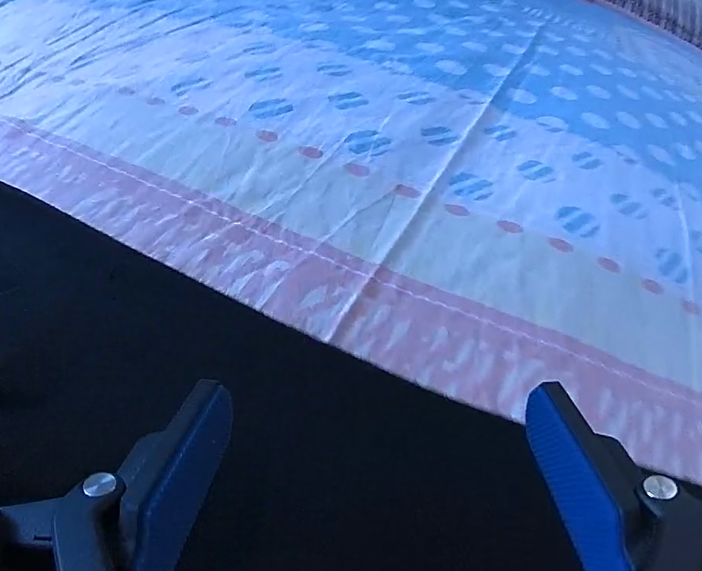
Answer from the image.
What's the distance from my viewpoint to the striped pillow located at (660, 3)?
Maybe 87.0 cm.
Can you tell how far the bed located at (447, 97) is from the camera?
I'd estimate 37.2 cm.
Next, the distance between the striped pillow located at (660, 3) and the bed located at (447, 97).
That's roughly 101.8 cm.
